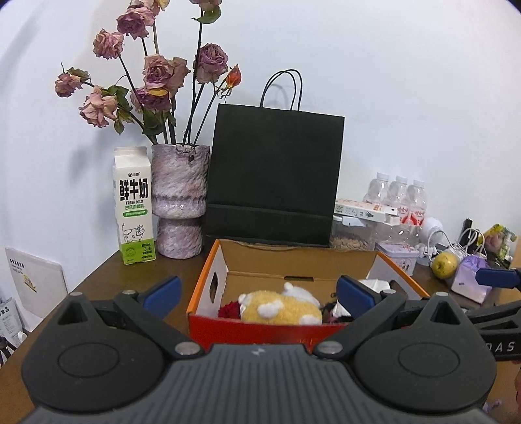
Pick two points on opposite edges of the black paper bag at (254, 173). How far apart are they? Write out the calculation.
True size ≈ 25.3 cm
Opposite edges: (209, 169), (337, 182)
Apparent size = √((337 − 209)² + (182 − 169)²) = 129 px
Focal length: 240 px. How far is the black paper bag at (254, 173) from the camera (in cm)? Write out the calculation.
Distance = focal length × true size / apparent size = 240 × 25.3 / 129 = 47.1 cm
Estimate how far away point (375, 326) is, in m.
0.07
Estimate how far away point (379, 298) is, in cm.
9.7
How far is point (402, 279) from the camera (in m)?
0.35
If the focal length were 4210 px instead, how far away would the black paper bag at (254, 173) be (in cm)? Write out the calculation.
Distance = focal length × true size / apparent size = 4210 × 25.3 / 129 = 825.7 cm
